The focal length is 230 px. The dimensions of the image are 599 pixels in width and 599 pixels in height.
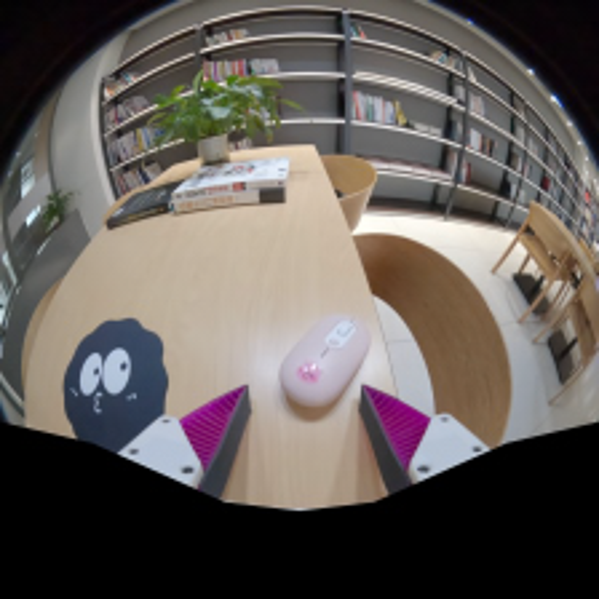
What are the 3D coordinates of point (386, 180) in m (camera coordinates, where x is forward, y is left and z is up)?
(2.004, -0.860, 1.177)

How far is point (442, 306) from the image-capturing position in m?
0.359

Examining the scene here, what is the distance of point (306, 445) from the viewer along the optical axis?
17.1 centimetres

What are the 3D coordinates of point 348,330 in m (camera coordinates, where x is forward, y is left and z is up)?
(0.215, -0.046, -0.029)

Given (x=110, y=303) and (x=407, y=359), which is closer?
(x=110, y=303)

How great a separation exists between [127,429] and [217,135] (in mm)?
732

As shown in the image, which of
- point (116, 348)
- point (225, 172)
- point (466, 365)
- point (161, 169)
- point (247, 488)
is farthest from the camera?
point (161, 169)

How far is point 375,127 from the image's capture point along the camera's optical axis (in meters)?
1.609

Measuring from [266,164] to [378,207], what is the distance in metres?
1.816

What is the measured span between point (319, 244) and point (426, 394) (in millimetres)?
942

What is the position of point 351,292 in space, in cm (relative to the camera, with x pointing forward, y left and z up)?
(28.8, -6.4, 0.7)

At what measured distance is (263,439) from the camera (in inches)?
6.87

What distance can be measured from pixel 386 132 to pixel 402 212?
32.04 inches

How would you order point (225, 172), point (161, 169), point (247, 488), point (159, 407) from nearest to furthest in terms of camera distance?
point (247, 488) → point (159, 407) → point (225, 172) → point (161, 169)

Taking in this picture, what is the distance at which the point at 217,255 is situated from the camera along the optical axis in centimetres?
34.6

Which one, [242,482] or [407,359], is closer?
[242,482]

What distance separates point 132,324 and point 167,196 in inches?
15.71

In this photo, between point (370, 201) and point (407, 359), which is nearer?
point (407, 359)

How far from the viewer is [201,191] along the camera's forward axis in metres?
0.437

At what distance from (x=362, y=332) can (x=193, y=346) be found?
0.592 feet

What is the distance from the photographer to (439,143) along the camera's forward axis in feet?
5.338

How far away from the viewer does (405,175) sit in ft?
5.512

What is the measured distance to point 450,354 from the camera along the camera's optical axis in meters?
0.327
